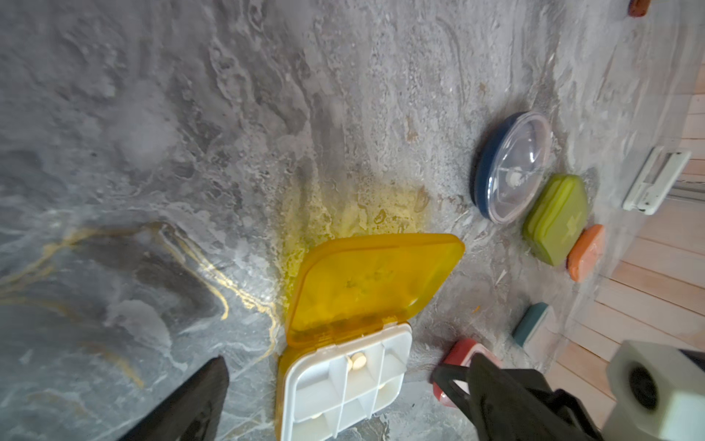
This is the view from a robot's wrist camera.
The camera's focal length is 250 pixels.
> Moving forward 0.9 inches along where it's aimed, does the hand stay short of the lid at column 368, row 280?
Yes
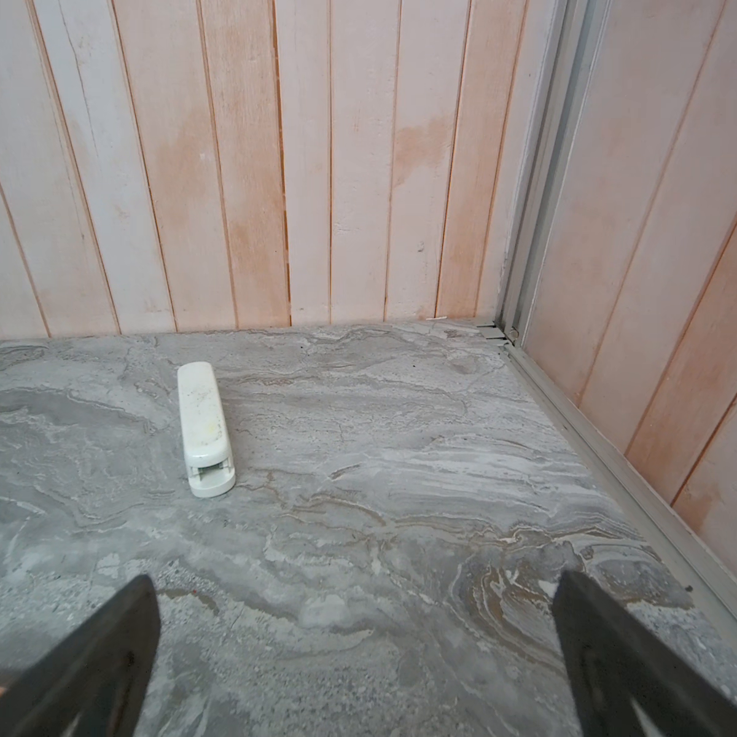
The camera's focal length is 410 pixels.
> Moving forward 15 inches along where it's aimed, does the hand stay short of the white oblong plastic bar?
No
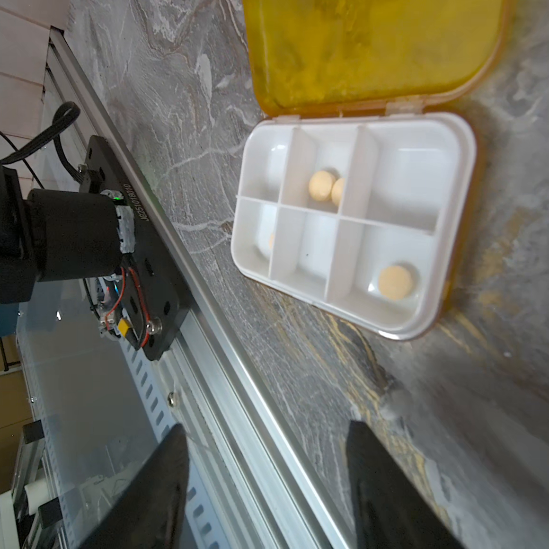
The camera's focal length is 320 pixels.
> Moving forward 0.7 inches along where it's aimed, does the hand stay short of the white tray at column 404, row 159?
Yes
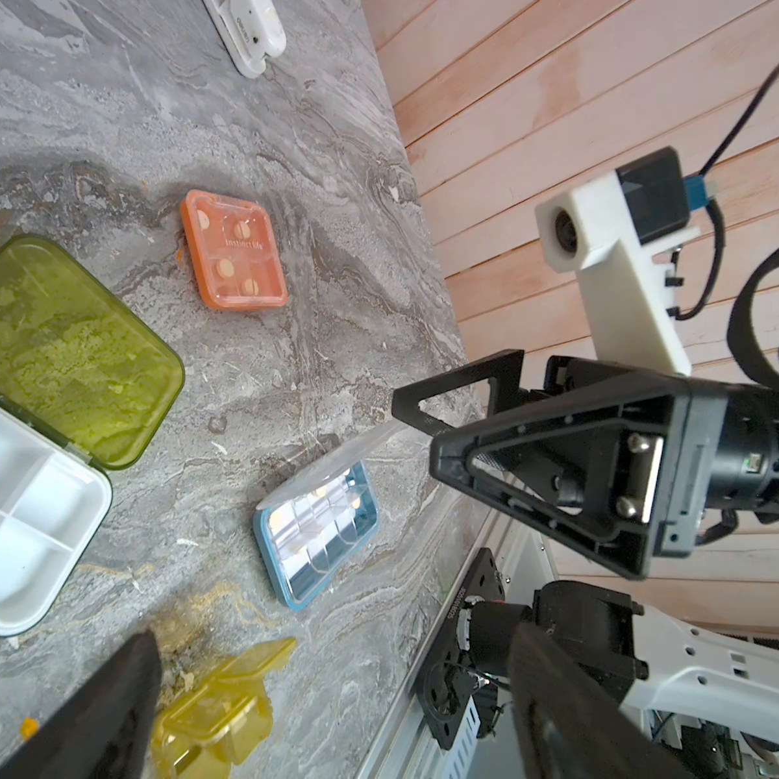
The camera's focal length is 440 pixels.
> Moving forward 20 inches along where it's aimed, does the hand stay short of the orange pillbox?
No
